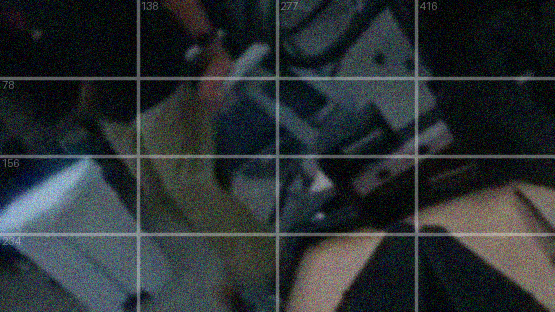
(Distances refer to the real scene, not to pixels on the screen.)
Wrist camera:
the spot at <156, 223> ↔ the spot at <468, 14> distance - 3.129 metres
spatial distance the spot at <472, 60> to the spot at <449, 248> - 0.143 metres
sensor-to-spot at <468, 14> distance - 0.223 metres
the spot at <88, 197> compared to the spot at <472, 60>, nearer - the spot at <472, 60>
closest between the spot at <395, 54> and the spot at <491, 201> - the spot at <491, 201>
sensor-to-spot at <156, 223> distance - 3.238 metres
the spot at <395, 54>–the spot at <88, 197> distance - 1.848 metres
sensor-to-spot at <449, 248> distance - 0.088 metres
